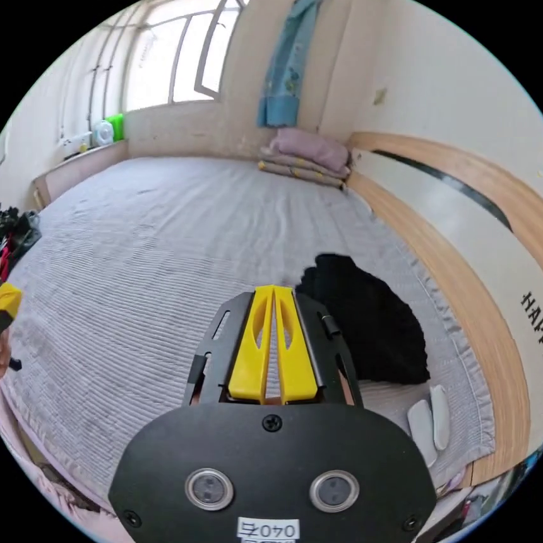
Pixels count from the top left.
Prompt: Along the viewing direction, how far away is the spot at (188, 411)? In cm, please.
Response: 4.2

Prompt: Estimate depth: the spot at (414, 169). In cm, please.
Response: 53.6

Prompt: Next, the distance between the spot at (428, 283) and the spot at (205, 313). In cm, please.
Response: 59.2

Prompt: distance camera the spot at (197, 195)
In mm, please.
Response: 548

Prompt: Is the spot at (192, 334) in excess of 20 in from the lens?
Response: No.

